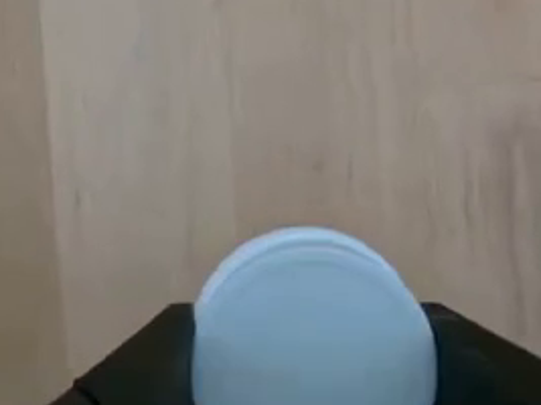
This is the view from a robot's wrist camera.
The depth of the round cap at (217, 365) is 9.1 cm.
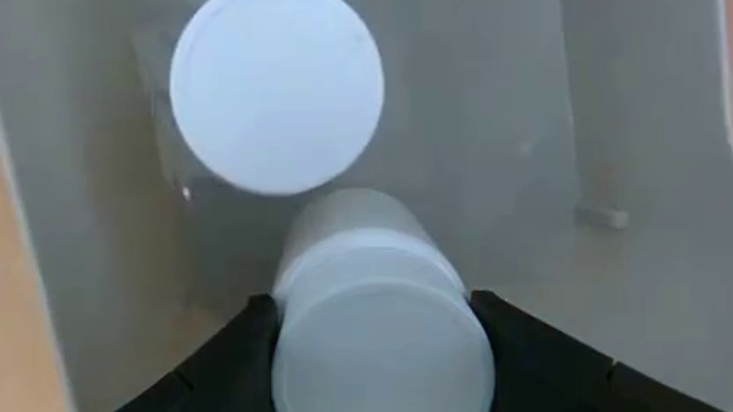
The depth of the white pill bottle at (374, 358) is 8.8 cm.
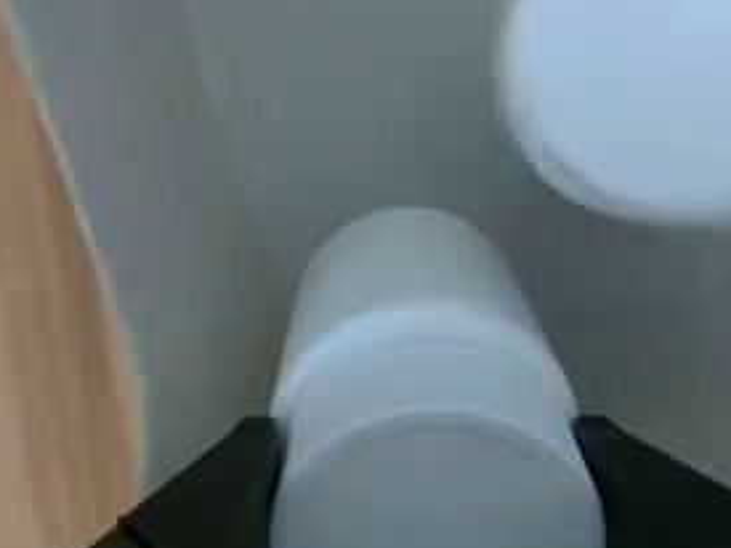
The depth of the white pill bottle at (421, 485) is 8.4 cm.
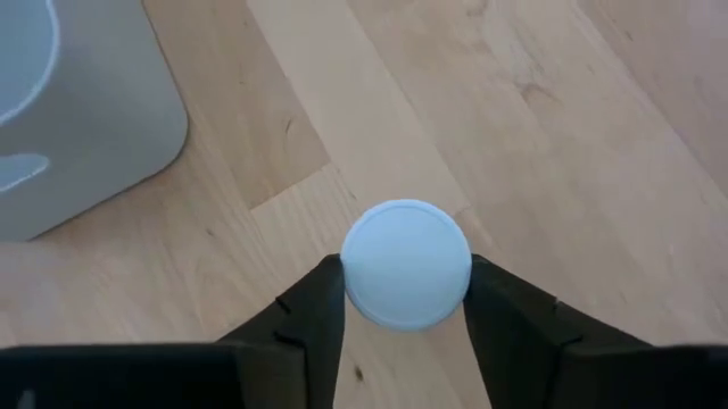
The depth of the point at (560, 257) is 15.7 cm.
